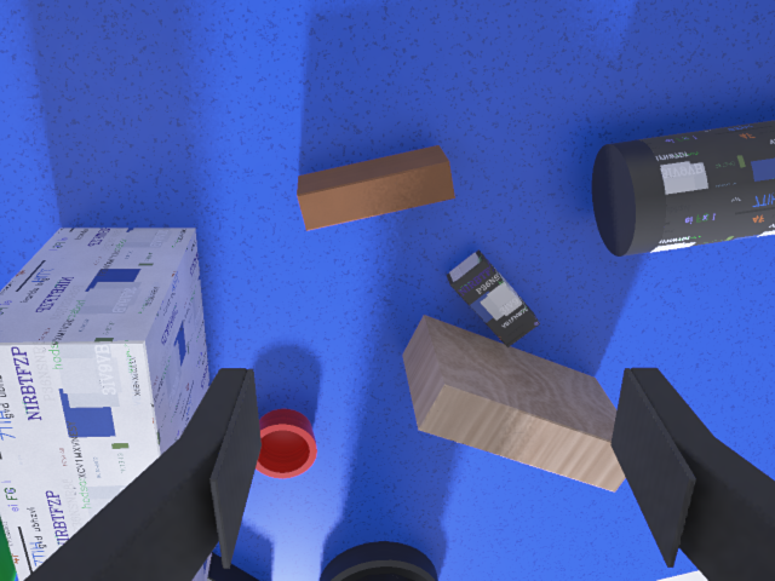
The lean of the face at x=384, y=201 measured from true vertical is 90 degrees.
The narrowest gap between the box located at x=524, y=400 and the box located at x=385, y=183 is 8.0 cm.
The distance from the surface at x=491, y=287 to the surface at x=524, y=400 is 6.6 cm.
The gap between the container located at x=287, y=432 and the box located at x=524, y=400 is 7.2 cm.
